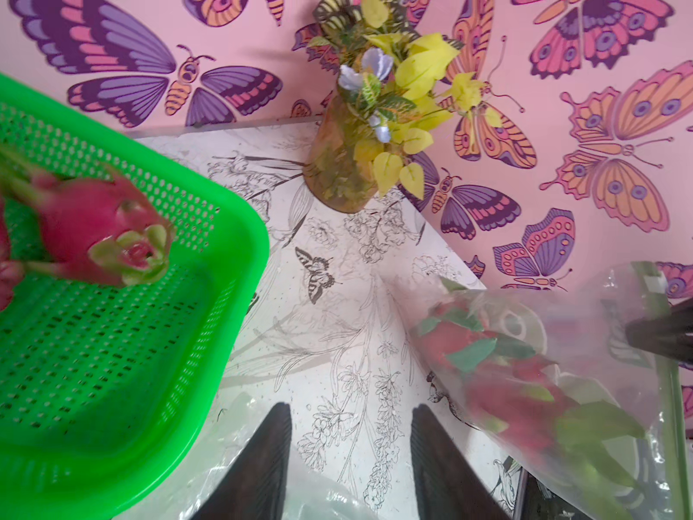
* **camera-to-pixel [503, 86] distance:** 0.543 m
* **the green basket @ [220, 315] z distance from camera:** 0.277 m
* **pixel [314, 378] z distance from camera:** 0.361 m
